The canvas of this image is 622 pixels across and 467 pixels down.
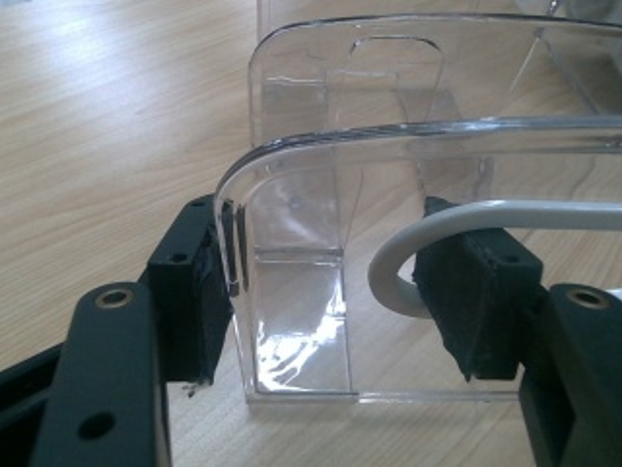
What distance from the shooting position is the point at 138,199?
0.24 meters

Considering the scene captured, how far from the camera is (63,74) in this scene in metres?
0.31

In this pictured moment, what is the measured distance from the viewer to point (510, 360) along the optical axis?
0.275 feet

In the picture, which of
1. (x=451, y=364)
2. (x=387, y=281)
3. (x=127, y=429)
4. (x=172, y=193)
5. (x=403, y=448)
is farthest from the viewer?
(x=172, y=193)

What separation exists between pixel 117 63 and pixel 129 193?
5.60 inches

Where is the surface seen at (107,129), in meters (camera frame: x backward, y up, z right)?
(-0.279, 0.070, -0.137)

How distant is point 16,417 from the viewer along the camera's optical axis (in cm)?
6.3

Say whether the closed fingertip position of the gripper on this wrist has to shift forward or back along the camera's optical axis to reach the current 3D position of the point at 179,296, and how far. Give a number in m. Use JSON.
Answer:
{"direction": "back", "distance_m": 0.033}

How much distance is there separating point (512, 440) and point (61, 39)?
0.42 meters

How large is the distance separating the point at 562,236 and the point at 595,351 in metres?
0.21

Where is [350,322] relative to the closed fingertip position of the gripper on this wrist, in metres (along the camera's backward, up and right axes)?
(-0.094, -0.041, 0.013)

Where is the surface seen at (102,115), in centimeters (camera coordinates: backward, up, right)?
(-28.7, 8.2, -14.5)

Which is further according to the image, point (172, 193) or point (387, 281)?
point (172, 193)

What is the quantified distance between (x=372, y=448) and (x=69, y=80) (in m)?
0.32

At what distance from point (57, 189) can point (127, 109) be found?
0.08 meters

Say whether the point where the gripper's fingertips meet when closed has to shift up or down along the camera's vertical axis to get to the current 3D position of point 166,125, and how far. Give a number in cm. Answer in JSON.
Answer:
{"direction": "up", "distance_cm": 7.6}

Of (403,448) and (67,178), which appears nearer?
(403,448)

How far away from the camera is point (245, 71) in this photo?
0.33 m

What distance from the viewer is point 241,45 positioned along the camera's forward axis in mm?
351

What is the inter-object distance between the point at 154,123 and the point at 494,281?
0.865ft

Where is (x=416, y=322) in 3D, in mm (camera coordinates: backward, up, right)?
(-208, -43, 52)

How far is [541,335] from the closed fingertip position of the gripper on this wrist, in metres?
0.05

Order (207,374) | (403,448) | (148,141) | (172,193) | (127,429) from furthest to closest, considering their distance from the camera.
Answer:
(148,141)
(172,193)
(403,448)
(207,374)
(127,429)

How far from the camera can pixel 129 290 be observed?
7.6 centimetres

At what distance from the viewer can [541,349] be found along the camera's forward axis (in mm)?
74

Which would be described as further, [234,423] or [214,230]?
[234,423]

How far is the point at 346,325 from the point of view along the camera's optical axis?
205 millimetres
